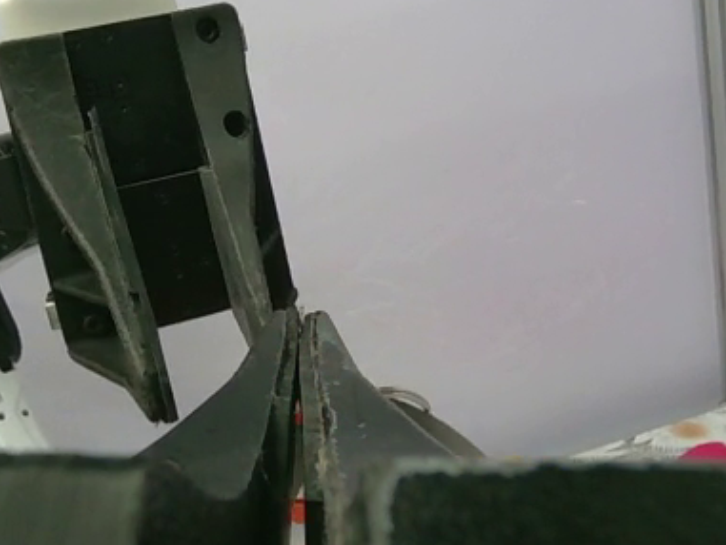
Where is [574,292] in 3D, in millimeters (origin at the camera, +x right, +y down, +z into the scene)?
(255, 23, 929)

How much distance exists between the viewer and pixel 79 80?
21.9 centimetres

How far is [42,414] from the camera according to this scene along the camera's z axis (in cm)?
77.2

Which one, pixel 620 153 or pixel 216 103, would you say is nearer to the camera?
pixel 216 103

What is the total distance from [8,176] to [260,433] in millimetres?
301

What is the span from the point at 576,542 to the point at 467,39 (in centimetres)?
83.7

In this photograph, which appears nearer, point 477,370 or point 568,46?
point 568,46

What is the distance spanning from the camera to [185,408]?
818 millimetres

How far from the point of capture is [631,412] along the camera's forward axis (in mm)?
993

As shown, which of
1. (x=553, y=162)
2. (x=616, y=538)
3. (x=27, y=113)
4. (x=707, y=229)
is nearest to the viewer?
(x=616, y=538)

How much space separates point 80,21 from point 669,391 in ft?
3.09

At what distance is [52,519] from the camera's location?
0.03m

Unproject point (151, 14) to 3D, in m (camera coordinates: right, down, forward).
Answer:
(-0.069, -0.085, 0.236)

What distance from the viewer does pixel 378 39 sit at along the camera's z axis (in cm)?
78.9

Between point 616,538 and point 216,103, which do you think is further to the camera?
point 216,103

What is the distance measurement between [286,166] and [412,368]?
281 millimetres

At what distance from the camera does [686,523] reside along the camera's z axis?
0.03m

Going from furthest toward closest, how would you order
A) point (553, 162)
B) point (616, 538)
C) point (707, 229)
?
point (707, 229) → point (553, 162) → point (616, 538)

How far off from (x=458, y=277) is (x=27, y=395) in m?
0.49

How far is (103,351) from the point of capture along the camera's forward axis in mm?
225

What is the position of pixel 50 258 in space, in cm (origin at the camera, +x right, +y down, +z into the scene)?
(-9.9, -0.4, 22.9)

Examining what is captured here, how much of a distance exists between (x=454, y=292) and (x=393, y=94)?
24.0 cm

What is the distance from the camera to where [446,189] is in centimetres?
85.2
